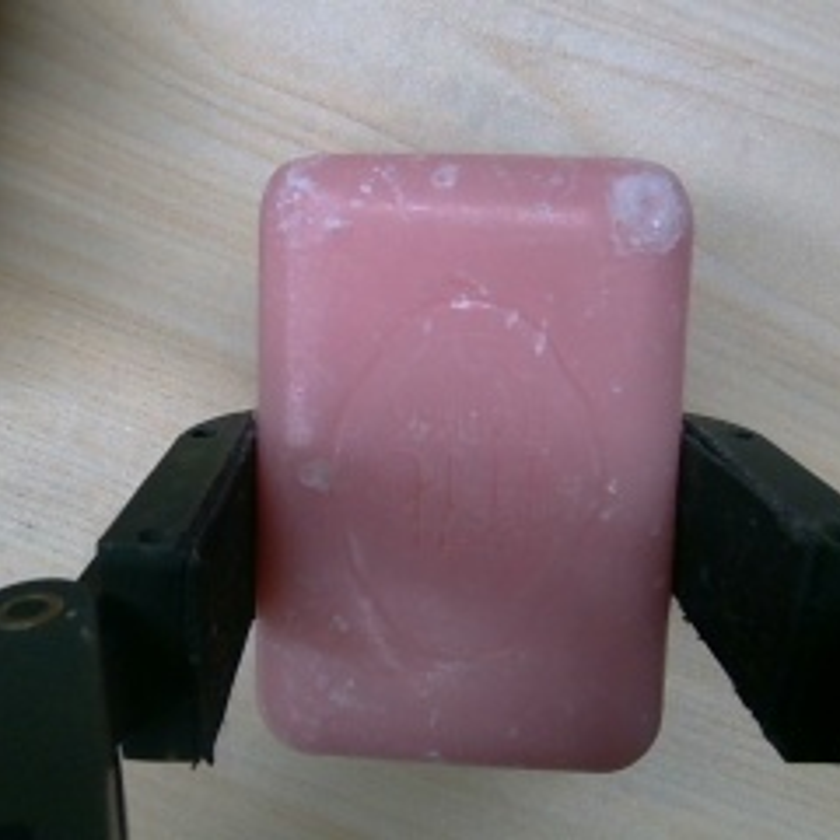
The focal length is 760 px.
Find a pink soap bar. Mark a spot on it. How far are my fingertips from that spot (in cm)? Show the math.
Where the fingertips would meet: at (457, 463), depth ≈ 11.2 cm
Pink soap bar: at (474, 278), depth ≈ 8.1 cm
Forward = object depth - fingertip depth = 8.1 - 11.2 = -3.1 cm
Right of the fingertips ≈ -0.1 cm
Down from the fingertips ≈ -2.2 cm
Distance = sqrt(forward^2 + right^2 + down^2) = sqrt((-3.1)^2 + (-0.1)^2 + (-2.2)^2) = 3.8 cm
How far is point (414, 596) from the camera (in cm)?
8.5
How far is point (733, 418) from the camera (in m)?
0.144
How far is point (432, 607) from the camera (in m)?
0.085
